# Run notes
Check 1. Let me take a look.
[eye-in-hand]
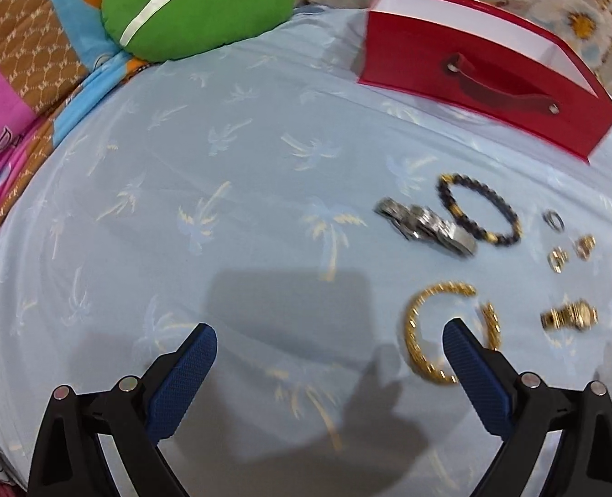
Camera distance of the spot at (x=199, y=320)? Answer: 147 mm
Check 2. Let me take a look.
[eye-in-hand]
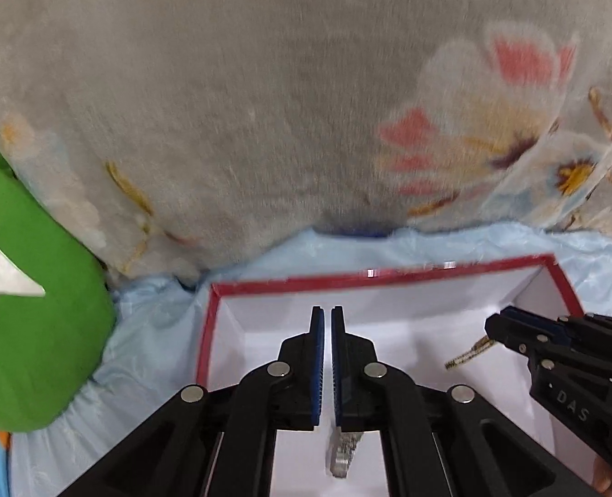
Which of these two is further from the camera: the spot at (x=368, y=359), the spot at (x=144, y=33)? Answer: The spot at (x=144, y=33)
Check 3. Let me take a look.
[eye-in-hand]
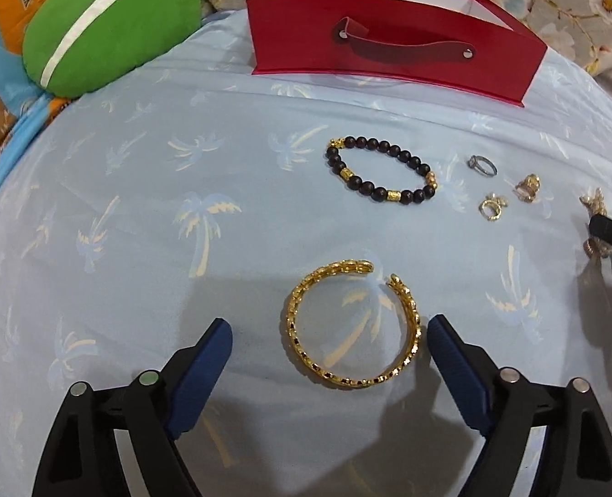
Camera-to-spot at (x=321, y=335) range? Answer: 119 mm
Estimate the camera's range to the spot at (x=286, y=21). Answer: 205 mm
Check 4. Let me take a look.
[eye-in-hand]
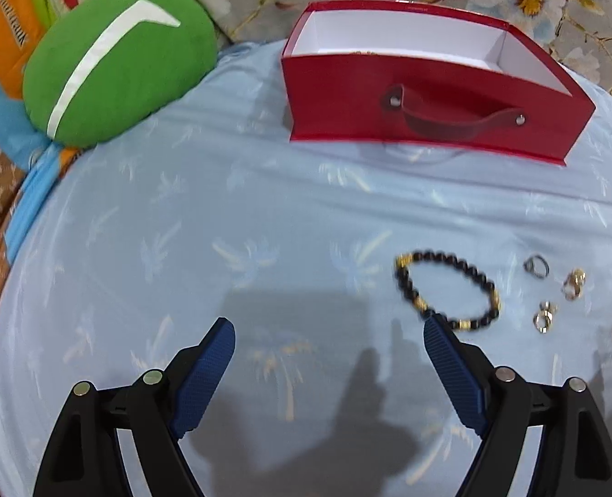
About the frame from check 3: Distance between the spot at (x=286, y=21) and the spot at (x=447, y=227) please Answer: 239 mm
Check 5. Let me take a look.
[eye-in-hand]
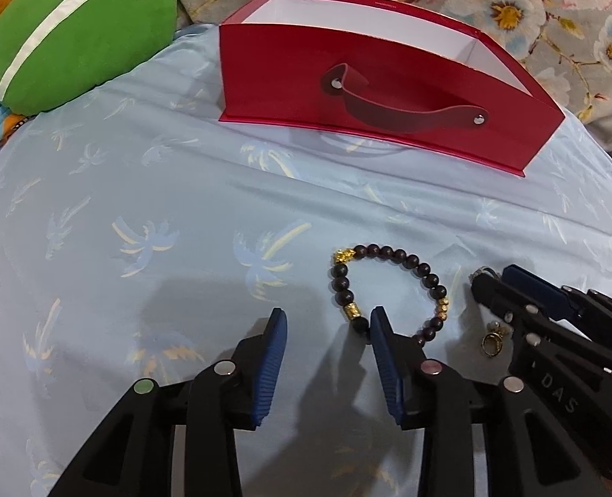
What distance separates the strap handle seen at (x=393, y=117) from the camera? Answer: 179 mm
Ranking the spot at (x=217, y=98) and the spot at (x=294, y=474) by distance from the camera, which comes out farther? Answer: The spot at (x=217, y=98)
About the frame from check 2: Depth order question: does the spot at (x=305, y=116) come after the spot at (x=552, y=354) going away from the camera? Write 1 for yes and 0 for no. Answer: 1
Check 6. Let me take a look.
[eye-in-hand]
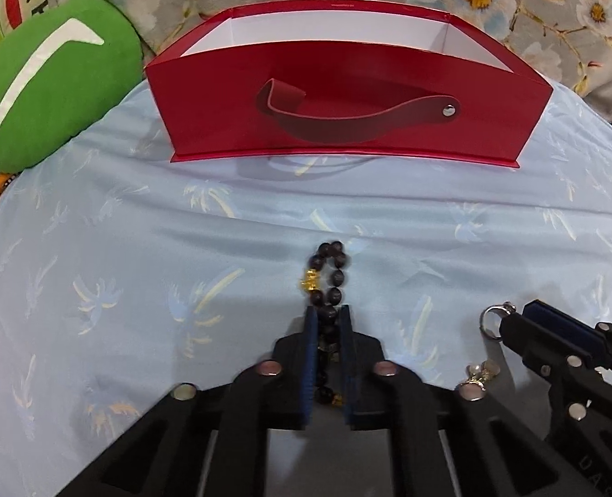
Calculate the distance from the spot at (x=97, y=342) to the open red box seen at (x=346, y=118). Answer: 195 mm
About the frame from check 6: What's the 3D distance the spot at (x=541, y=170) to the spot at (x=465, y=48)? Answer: 190 mm
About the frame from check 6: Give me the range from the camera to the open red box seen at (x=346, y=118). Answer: 151 mm
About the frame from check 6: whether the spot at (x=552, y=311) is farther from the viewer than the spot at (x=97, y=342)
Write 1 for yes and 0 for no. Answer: 0
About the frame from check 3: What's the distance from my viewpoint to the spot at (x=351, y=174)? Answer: 162 mm
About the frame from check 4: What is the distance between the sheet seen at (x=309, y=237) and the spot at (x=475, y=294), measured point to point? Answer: 120 mm
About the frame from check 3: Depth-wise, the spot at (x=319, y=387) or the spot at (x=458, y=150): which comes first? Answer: The spot at (x=319, y=387)
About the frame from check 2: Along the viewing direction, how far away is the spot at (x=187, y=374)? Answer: 238 mm
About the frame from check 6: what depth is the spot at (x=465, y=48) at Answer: 251 mm
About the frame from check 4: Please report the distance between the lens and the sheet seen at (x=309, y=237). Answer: 197 mm
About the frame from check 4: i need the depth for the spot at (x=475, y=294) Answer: 157 mm
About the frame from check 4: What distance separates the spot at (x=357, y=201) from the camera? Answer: 208 mm
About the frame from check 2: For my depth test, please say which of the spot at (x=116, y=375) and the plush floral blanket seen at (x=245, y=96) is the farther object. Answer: The spot at (x=116, y=375)
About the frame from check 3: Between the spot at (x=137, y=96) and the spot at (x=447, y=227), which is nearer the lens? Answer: The spot at (x=447, y=227)
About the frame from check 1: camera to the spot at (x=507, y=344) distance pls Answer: 128 mm
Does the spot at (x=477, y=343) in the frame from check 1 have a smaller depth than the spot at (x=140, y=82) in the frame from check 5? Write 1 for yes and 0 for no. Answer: 1
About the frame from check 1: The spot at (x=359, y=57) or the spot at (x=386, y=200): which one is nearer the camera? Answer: The spot at (x=386, y=200)
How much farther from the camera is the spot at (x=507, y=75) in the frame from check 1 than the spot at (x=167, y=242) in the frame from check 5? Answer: 38 mm
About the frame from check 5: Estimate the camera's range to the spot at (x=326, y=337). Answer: 130 mm
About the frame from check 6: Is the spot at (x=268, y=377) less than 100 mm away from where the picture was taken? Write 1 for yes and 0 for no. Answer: 1
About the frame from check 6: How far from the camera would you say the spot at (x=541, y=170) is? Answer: 206 mm
